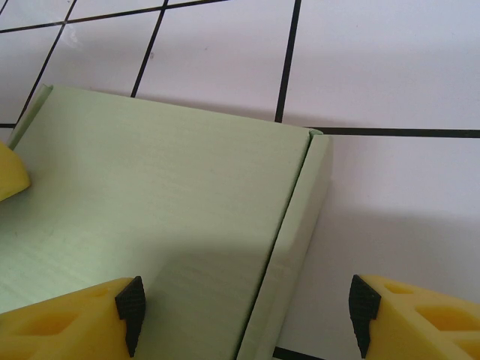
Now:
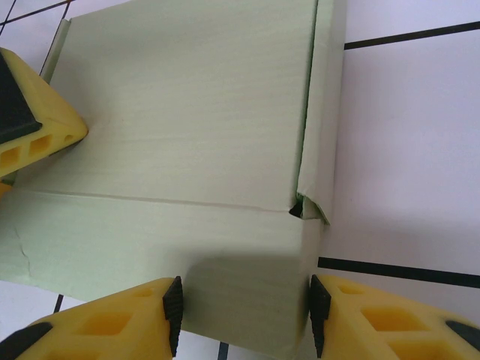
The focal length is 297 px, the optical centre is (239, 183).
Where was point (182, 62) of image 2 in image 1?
[196, 146]
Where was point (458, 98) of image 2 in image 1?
[470, 210]
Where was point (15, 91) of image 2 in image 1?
moved
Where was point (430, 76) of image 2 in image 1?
[443, 181]
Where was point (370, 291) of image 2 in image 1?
on the gripper
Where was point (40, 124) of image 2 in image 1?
moved
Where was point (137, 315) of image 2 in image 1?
on the gripper
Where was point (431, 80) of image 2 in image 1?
[444, 186]
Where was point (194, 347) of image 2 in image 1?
out of view
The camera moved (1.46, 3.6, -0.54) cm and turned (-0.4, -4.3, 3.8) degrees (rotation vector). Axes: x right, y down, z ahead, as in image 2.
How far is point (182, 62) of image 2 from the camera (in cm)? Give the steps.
Same point in image 1: (196, 146)
Lens distortion: small
Corrected for the turn = (196, 146) rotated by (0.4, 4.3, -3.8) degrees = (216, 146)
Parallax in y = 146 − 62 = 84 px
Pixels from centre = 146 − 183 = -37 px
Depth = (focal length × move down − pixels from centre × move ahead) ÷ parallax = (297 × 3.6 − (-37) × (-0.54)) ÷ 84 = (1069.2 − 19.98) ÷ 84 = 1049.22 ÷ 84 = 12.5 cm
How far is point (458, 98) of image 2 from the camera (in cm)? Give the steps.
Same point in image 1: (470, 210)
Lens distortion: small
Corrected for the turn = (470, 210) rotated by (0.4, 4.3, -3.8) degrees = (509, 192)
Parallax in y = 192 − 98 = 94 px
Pixels from centre = 192 − 183 = 9 px
Depth = (focal length × move down − pixels from centre × move ahead) ÷ parallax = (297 × 3.6 − 9 × (-0.54)) ÷ 94 = (1069.2 − (-4.86)) ÷ 94 = 1074.06 ÷ 94 = 11.4 cm
